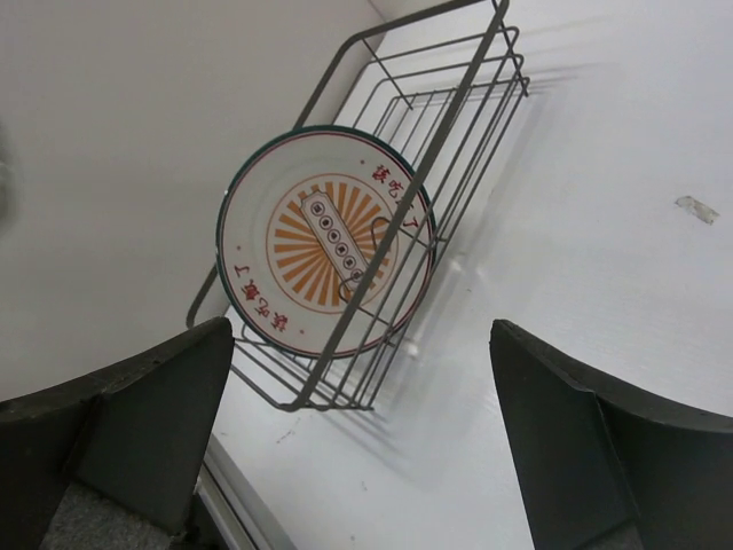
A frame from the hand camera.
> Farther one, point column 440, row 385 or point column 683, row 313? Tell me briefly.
Point column 440, row 385 is the farther one.
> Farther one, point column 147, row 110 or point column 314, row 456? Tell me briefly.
Point column 147, row 110 is the farther one.
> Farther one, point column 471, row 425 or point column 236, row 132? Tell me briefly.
Point column 236, row 132 is the farther one.
